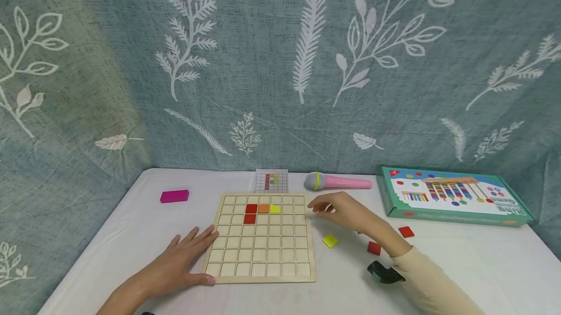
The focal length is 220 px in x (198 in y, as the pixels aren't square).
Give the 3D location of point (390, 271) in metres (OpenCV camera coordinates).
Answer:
(0.179, 0.229, 0.387)

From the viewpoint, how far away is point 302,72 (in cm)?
41.8

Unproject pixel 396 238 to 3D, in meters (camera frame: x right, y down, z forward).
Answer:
(0.180, 0.154, 0.367)

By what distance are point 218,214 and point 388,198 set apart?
409 millimetres

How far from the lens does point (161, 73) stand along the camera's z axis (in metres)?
0.408

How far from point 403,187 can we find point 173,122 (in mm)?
577

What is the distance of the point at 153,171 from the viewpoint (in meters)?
0.602

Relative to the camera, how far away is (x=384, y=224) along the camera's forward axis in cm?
38.6

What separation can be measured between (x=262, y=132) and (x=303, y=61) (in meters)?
0.206

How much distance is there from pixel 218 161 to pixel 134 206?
0.223 metres

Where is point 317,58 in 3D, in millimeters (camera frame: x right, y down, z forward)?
(50, -202, 402)

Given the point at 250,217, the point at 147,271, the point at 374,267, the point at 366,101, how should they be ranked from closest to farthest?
the point at 147,271, the point at 374,267, the point at 366,101, the point at 250,217

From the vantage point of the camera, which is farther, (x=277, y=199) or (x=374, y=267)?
(x=277, y=199)

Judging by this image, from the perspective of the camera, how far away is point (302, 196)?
1.832 ft

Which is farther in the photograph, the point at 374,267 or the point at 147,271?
the point at 374,267

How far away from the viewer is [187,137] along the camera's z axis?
53.1cm

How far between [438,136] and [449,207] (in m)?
0.189

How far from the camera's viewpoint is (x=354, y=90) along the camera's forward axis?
0.436 meters

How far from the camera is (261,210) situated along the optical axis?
52.1cm

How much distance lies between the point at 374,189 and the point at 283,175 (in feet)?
0.830

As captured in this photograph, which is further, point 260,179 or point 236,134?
point 260,179

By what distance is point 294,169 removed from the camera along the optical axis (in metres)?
0.636

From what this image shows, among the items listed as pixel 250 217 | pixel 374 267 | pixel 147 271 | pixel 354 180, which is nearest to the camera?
pixel 147 271
